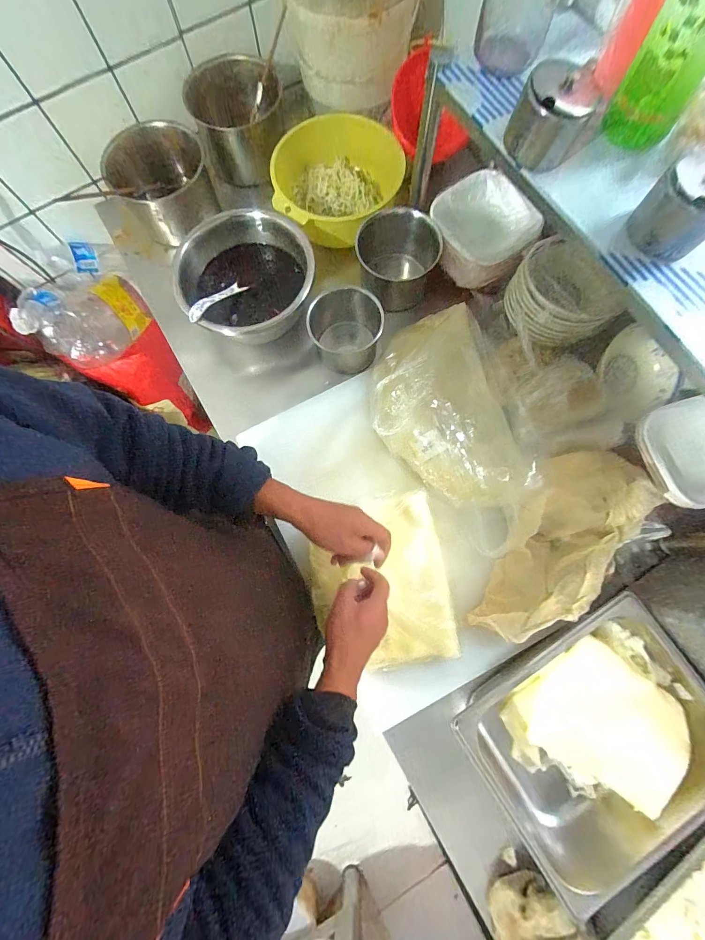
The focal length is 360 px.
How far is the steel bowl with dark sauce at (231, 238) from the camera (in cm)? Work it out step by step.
Opposite edges: (173, 274), (315, 274)
Actual span: about 27.8 cm
Span in the image = 315 - 173 = 142 px
Distance from the camera = focal length * actual span / span in the image = 360 * 27.8 / 142 = 70.5 cm
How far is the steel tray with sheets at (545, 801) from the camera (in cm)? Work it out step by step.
Opposite edges: (517, 663), (650, 870)
Actual span: about 36.2 cm
Span in the image = sqrt((650 - 517)^2 + (870 - 663)^2) = 246 px
Distance from the camera = focal length * actual span / span in the image = 360 * 36.2 / 246 = 53.0 cm
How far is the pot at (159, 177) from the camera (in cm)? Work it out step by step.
Opposite edges: (123, 130), (201, 223)
Actual span: about 26.4 cm
Span in the image = sqrt((201 - 123)^2 + (223 - 130)^2) = 121 px
Distance from the camera = focal length * actual span / span in the image = 360 * 26.4 / 121 = 78.5 cm
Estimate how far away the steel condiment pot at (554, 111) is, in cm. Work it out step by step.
Opposite edges: (577, 63), (528, 171)
Actual span: about 14.4 cm
Span in the image = sqrt((577 - 528)^2 + (171 - 63)^2) = 119 px
Distance from the camera = focal length * actual span / span in the image = 360 * 14.4 / 119 = 43.6 cm
